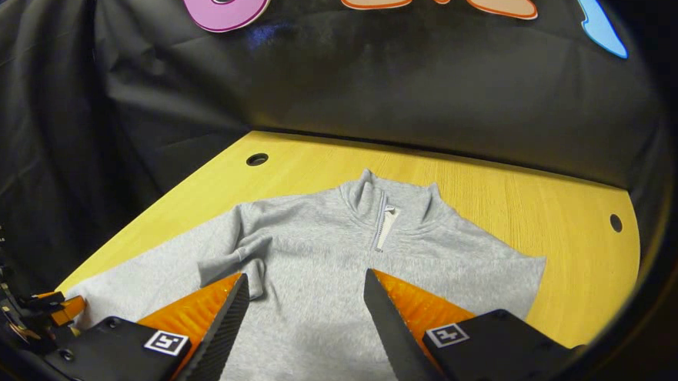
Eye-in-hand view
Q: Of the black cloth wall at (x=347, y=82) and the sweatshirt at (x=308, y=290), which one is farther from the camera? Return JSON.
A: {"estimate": "black cloth wall"}
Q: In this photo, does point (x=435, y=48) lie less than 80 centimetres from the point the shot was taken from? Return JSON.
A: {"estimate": true}
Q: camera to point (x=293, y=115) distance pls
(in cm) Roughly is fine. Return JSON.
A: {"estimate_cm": 54}
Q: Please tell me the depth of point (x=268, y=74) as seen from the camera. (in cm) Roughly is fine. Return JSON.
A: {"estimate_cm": 46}
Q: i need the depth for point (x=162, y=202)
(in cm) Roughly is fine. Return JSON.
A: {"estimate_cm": 44}
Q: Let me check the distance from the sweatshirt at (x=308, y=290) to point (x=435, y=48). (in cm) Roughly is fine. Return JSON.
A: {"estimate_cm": 46}
